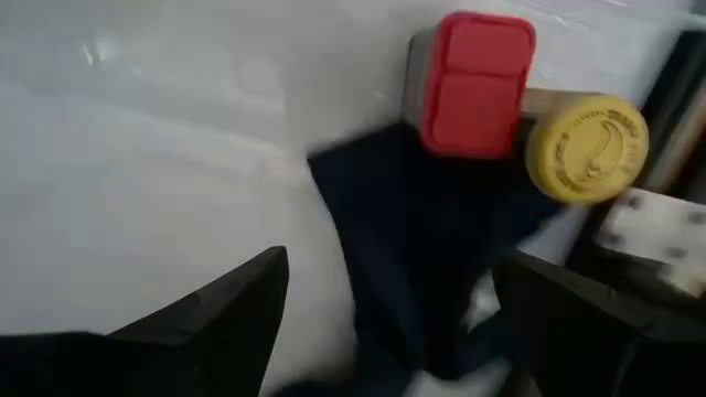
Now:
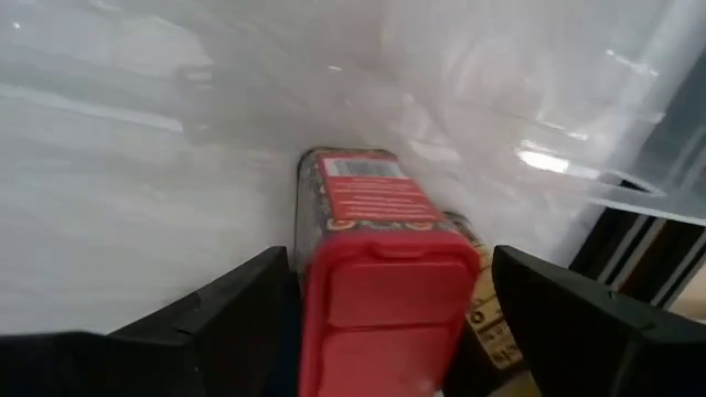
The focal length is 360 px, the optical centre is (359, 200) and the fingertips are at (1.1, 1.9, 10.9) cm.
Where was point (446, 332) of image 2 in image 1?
[515, 85]
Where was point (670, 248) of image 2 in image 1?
out of view
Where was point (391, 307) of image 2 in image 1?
[482, 56]
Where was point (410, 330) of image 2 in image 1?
[493, 77]
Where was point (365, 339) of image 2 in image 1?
[466, 81]
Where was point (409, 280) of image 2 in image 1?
[494, 38]
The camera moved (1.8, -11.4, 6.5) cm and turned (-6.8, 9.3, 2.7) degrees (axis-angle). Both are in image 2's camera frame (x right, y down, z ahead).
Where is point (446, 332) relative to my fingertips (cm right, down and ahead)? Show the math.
In image 1: (515, 85)
Lens distortion: small
Without the rotation = (515, 85) rotated by (6.8, -9.3, -2.7) degrees = (449, 38)
Disparity in y = 38 − 332 = -294 px
Pixels from centre = 38 − 200 = -162 px
Depth = (focal length × move down − pixels from centre × move ahead) ÷ disparity = (360 × (-11.4) − (-162) × 6.5) ÷ (-294) = (-4104 − (-1053)) ÷ (-294) = -3051 ÷ (-294) = 10.4 cm
Right of the camera = (x − centre x) × depth ÷ focal length = (446 − 359) × 10.4 ÷ 360 = 2.5 cm
Down from the camera = (y − centre y) × depth ÷ focal length = (332 − 200) × 10.4 ÷ 360 = 3.8 cm
Offset = (right, down, depth) − fingertips = (2.5, 3.8, 10.4) − (1.1, 1.9, 10.9) = (1.4, 1.9, -0.5) cm
Would closing now pinch that exact spot? maybe
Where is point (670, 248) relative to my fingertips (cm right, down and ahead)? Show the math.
In image 1: out of view, so can't triangulate
Depth by eye ≈ 21.5 cm
Right of the camera ≈ 18.8 cm
Down from the camera ≈ 2.9 cm
Offset = (right, down, depth) − fingertips = (18.8, 2.9, 21.5) − (1.1, 1.9, 10.9) = (17.7, 1.0, 10.6) cm
Would closing now pinch that exact spot? no
